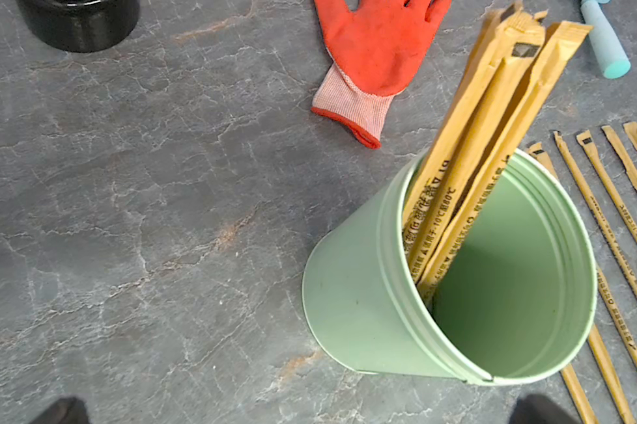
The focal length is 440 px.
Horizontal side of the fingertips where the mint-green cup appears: right
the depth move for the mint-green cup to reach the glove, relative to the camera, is farther
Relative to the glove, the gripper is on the left.
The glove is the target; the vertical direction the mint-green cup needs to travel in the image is up.
